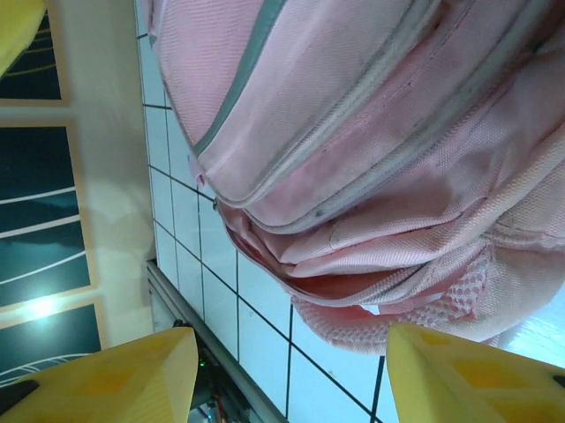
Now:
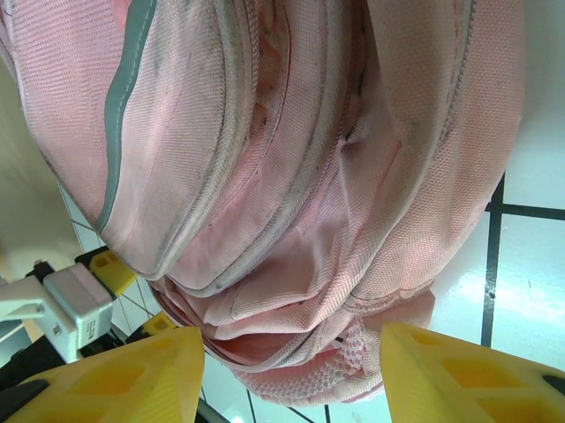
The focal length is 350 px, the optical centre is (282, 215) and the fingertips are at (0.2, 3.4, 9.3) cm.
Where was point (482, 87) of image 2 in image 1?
out of view
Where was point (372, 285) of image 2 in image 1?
[522, 212]
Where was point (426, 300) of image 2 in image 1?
[563, 260]
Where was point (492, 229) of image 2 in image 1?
out of view
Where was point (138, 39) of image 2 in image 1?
out of view
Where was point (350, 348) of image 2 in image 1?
[464, 286]
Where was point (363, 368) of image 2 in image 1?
[473, 312]
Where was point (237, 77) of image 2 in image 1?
out of view
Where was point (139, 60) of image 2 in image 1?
out of view
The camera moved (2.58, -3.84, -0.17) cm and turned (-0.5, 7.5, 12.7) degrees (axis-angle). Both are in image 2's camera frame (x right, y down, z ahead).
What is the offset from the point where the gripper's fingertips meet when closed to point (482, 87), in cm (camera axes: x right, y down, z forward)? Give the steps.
Same point in image 1: out of view, so can't triangulate
Estimated depth: about 9.6 cm
Right of the camera = (x - centre x) * depth / focal length = (482 - 282) * 9.6 / 350 = 5.5 cm
Down from the camera = (y - centre y) * depth / focal length = (87 - 215) * 9.6 / 350 = -3.5 cm
Offset = (right, down, depth) - fingertips = (5.5, -3.5, 9.6) - (0.2, 3.4, 9.3) = (5.3, -6.9, 0.3) cm
Is that point where the fingertips would close? no
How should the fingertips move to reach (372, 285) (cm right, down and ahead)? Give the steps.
Same point in image 1: (522, 212)
Lens distortion: small
With the camera's turn undone = (522, 212) rotated by (0.5, -7.5, -12.7) degrees = (454, 165)
Shift in y = 165 - 285 = -120 px
Pixels from centre = 165 - 215 = -50 px
Depth = (focal length * move down - pixels from centre * move ahead) / shift = (350 * (-3.84) - (-50) * (-0.17)) / (-120) = (-1344 - 8.5) / (-120) = -1352.5 / (-120) = 11.3 cm
Right of the camera = (x - centre x) * depth / focal length = (372 - 282) * 11.3 / 350 = 2.9 cm
Down from the camera = (y - centre y) * depth / focal length = (285 - 215) * 11.3 / 350 = 2.3 cm
Offset = (right, down, depth) - fingertips = (2.9, 2.3, 11.3) - (0.2, 3.4, 9.3) = (2.7, -1.1, 2.0) cm
Is that point where the fingertips would close? no
